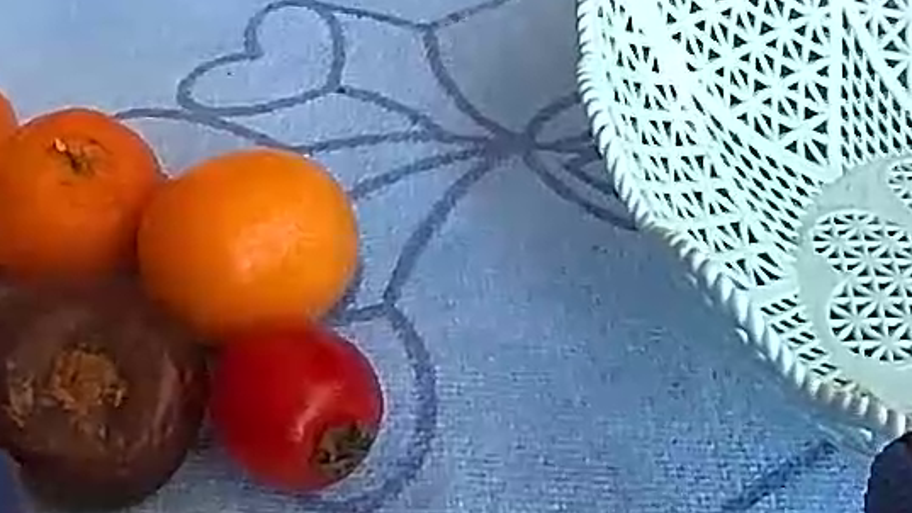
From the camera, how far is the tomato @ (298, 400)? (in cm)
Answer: The range from the camera to the tomato @ (298, 400) is 16.5 centimeters.
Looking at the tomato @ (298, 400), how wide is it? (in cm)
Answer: The tomato @ (298, 400) measures 2.9 centimeters across.
